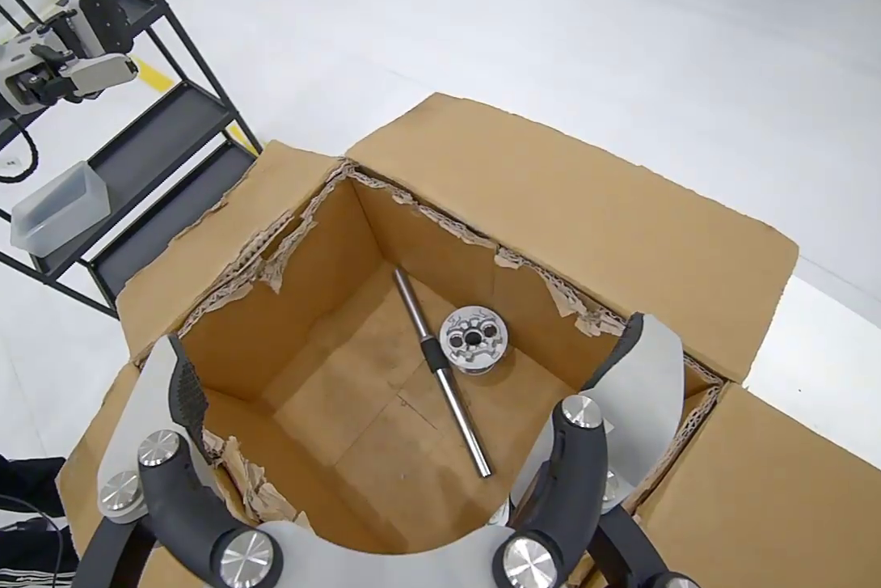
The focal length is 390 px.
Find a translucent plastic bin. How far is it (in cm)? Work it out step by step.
Position in the image: (59, 208)
Edge pixels: (11, 244), (104, 182)
Apparent size = sqrt((104 - 11)**2 + (244 - 182)**2) = 112 px
Actual size ~ 29.6 cm
Depth = focal length * actual size / apparent size = 390 * 29.6 / 112 = 103.1 cm
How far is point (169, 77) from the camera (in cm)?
194.5
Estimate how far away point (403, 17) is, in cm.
177.6
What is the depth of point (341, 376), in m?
0.425
